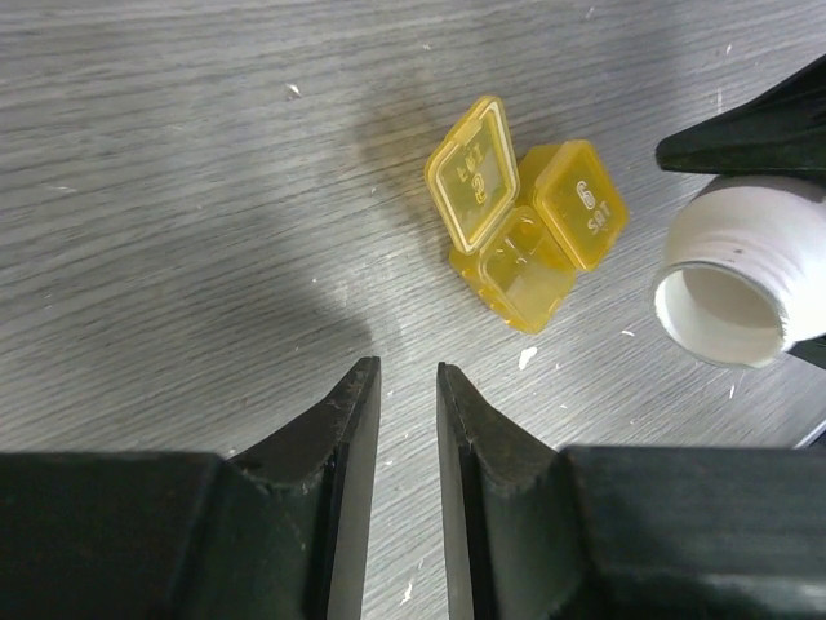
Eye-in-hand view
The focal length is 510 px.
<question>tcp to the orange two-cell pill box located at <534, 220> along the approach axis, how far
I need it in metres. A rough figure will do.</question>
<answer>0.04</answer>
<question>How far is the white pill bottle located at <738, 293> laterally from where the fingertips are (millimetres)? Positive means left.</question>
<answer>-86</answer>
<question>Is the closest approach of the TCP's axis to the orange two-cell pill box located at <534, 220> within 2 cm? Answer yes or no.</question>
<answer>no</answer>
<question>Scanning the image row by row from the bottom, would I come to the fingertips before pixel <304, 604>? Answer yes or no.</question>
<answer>no</answer>
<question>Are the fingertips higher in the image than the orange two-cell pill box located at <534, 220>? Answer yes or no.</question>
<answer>no</answer>
